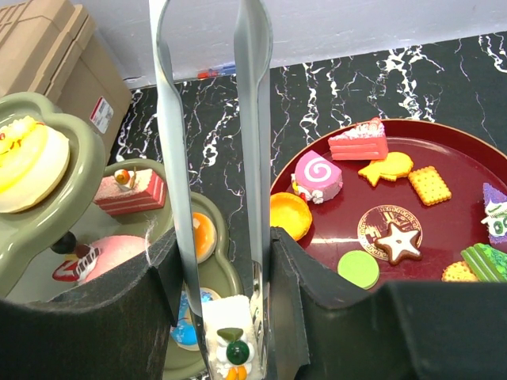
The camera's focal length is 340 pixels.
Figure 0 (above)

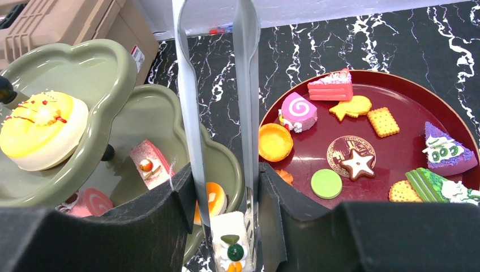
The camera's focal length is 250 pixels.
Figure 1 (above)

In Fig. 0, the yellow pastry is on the left.
